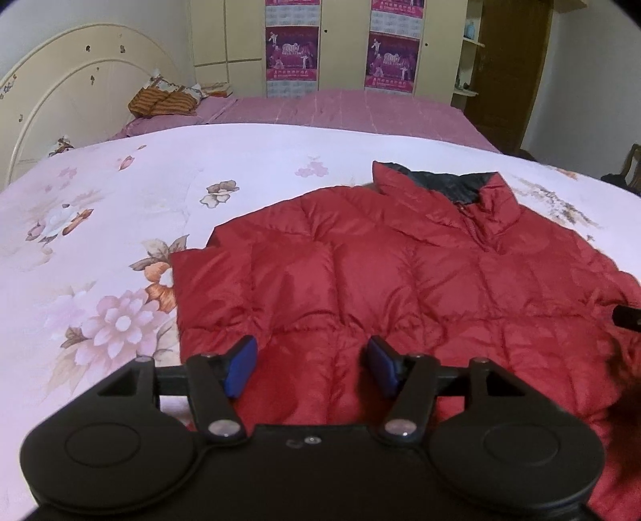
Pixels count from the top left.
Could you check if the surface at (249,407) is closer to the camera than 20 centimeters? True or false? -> True.
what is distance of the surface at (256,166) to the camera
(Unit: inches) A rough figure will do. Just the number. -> 14
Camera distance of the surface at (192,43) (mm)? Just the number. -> 1597
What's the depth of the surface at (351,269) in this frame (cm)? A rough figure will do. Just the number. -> 18
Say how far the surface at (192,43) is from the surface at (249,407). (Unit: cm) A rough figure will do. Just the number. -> 245
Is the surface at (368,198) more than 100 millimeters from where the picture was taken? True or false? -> True.
